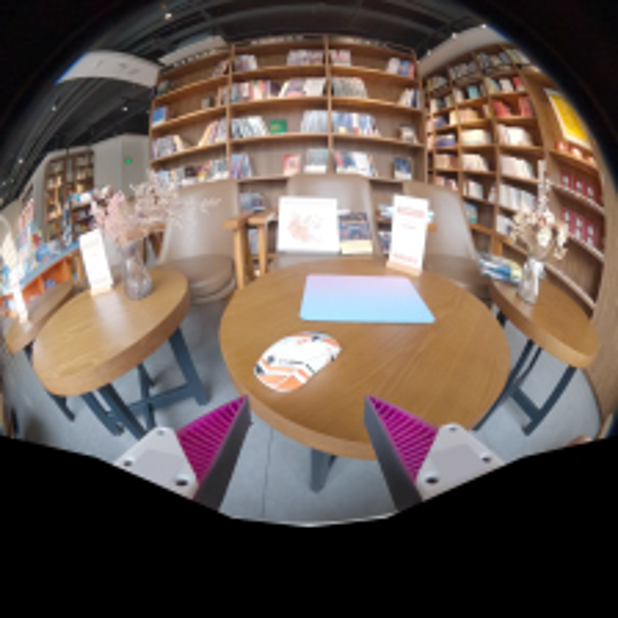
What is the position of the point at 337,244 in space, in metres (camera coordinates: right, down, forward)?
(0.134, -0.298, 1.096)

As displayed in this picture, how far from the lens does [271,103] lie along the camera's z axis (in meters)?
1.465

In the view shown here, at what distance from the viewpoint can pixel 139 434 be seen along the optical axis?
0.444 meters

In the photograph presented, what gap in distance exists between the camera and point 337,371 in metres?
0.326

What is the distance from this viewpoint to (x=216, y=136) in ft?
5.124

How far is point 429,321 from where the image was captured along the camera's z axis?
420 mm

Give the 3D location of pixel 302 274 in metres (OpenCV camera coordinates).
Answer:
(-0.018, -0.086, 0.618)

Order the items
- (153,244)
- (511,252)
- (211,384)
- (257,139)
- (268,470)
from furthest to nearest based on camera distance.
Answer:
1. (511,252)
2. (257,139)
3. (153,244)
4. (211,384)
5. (268,470)

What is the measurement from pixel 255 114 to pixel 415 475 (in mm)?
2502

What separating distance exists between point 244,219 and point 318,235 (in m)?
0.369

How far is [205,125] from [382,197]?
6.248 ft

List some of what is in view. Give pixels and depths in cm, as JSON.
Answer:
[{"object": "light blue mouse mat", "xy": [368, 299], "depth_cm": 49.6}, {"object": "round wooden table", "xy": [415, 354], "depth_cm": 34.8}]

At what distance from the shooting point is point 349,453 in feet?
0.809

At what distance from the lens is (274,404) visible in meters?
0.277

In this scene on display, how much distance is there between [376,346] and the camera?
0.369 m

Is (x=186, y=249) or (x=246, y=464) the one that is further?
(x=186, y=249)

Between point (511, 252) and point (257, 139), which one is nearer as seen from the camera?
point (257, 139)

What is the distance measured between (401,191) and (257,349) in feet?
7.661
